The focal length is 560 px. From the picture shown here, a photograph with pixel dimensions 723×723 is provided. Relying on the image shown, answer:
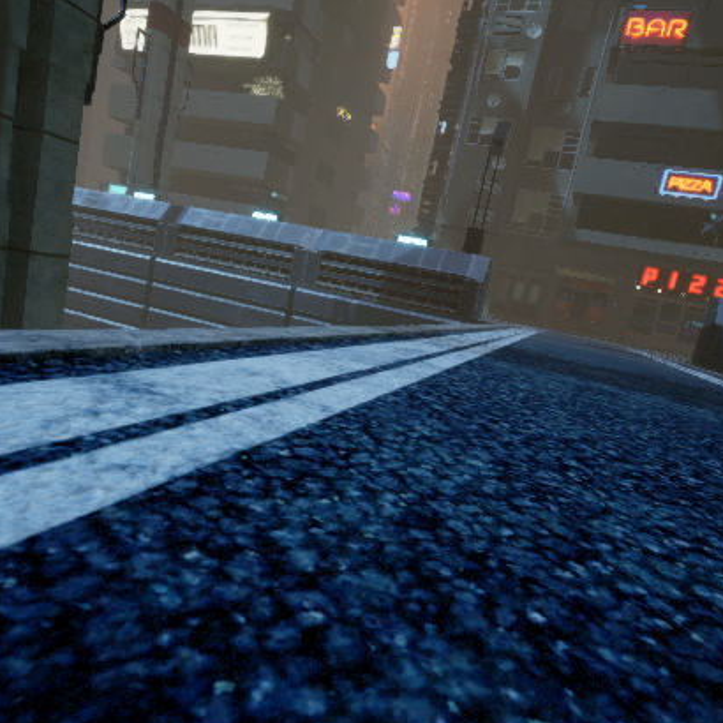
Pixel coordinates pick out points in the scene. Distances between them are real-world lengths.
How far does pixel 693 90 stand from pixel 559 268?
28.5 feet

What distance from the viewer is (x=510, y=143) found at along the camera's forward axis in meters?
27.5

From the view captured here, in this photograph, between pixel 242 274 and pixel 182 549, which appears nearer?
pixel 182 549

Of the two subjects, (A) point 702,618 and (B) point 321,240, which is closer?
(A) point 702,618

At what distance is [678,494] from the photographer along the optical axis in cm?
161

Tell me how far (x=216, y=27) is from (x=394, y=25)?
18334 millimetres

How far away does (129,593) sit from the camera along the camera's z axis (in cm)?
64

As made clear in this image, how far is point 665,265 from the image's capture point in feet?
88.6

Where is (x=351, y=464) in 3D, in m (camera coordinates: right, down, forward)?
(-0.02, 0.23, 1.27)

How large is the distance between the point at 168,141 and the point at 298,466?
91.9 ft

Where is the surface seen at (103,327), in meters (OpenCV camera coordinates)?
(-10.38, -1.37, 22.21)

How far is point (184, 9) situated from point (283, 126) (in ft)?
29.2

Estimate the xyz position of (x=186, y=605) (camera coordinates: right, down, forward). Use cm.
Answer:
(-20, 28, 64)

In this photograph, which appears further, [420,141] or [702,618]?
[420,141]

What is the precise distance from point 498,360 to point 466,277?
13.7 m

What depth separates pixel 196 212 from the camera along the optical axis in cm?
2153

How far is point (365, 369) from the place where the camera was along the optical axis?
9.02 ft

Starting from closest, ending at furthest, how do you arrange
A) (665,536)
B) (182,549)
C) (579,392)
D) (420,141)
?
(182,549)
(665,536)
(579,392)
(420,141)

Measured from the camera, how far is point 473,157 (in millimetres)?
28040

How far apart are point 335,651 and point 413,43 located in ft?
234

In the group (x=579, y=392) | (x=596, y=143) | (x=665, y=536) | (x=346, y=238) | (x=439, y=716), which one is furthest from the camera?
(x=596, y=143)

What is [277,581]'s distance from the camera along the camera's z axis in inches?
28.8

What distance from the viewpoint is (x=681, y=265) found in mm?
26800
